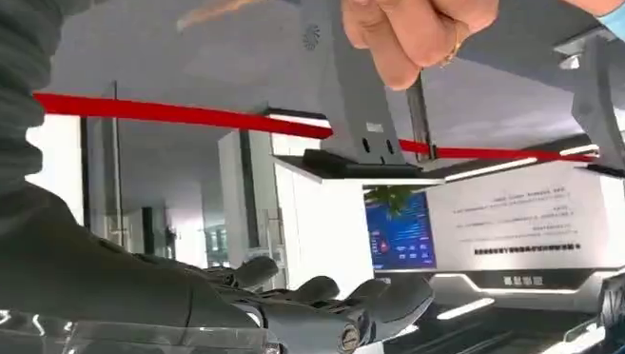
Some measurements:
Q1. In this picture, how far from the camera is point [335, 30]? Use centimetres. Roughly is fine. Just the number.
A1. 130

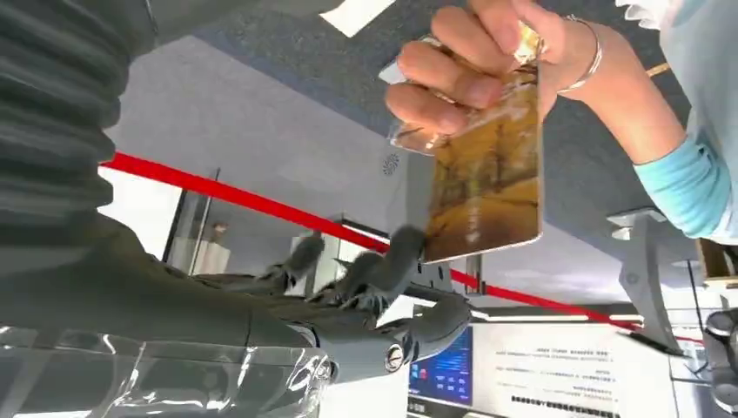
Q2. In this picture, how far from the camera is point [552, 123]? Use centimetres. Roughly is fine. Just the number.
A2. 197

